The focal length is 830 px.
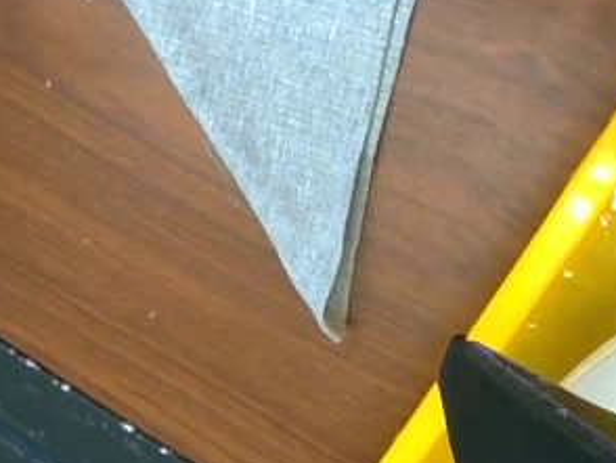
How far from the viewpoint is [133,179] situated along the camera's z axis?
1.246 ft

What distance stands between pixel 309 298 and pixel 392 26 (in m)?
0.116

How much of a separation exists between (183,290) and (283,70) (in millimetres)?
120

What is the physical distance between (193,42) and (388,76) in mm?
81

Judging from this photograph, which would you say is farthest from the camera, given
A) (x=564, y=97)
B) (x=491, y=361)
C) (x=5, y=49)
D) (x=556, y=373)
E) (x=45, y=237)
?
(x=45, y=237)

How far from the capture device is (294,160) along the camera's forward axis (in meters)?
0.345

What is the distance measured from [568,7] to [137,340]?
0.817 ft

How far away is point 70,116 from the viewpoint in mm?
380

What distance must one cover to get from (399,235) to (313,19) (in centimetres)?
9.3

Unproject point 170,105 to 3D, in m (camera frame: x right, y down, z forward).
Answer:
(-0.061, -0.055, 0.360)

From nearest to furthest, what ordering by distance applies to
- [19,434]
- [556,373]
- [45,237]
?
[556,373] < [45,237] < [19,434]

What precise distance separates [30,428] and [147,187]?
18.0cm

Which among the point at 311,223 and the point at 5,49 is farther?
the point at 5,49

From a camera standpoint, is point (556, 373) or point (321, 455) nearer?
point (556, 373)

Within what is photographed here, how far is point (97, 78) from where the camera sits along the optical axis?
0.369 metres

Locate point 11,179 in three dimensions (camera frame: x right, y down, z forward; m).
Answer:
(-0.151, -0.027, 0.406)

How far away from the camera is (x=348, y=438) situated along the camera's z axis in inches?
15.23

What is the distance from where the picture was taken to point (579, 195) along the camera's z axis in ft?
0.824

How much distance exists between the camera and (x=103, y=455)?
446mm

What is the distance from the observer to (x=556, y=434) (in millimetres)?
103

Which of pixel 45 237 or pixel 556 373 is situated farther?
pixel 45 237

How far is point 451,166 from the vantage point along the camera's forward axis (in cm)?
32.7

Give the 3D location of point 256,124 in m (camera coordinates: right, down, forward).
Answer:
(-0.022, -0.044, 0.345)
